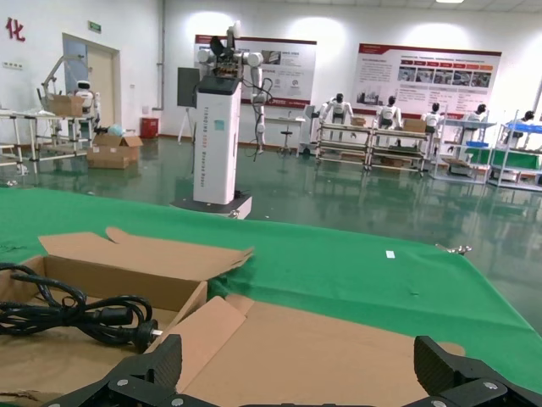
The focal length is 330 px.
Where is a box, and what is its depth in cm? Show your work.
Position in the image: (411, 125)
Edge pixels: (404, 124), (425, 127)
Size in the image = √((425 − 404)² + (127 − 124)²) = 21 px
Physical size ≈ 35.3 cm
Depth = focal length × physical size ÷ size in the image = 330 × 35.3 ÷ 21 = 554.7 cm
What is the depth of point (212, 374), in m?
0.33
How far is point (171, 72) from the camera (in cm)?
682.1
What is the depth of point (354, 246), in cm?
73.4
